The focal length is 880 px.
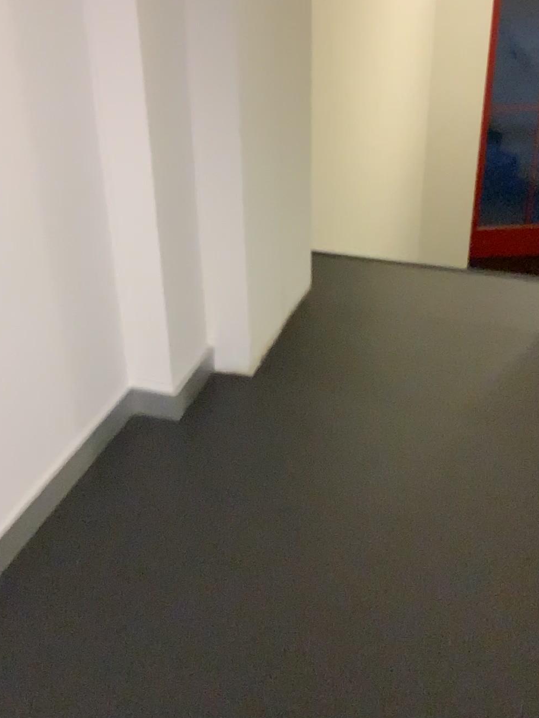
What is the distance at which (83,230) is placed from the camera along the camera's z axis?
195 cm

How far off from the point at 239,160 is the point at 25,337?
2.33 feet

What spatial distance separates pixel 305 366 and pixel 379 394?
241 mm

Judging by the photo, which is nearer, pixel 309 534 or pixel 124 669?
pixel 124 669

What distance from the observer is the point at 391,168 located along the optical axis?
4.66m

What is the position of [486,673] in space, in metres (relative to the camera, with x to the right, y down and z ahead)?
(0.39, 0.56, 1.64)

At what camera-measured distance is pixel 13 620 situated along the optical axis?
174 centimetres

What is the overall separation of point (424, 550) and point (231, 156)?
3.38 feet

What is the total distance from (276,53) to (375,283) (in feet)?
3.09

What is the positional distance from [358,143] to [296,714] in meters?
3.33

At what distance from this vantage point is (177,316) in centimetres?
229

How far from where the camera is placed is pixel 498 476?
2107 mm

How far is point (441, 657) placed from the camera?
1.67m

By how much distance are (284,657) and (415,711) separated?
250 millimetres

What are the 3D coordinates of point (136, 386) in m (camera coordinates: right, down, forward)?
(-0.34, 0.07, 2.27)

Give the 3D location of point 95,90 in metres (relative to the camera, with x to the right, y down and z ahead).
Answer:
(-0.36, -0.56, 1.81)

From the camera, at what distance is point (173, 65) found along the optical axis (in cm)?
203

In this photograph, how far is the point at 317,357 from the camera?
2.57m

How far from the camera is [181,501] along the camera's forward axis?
204cm
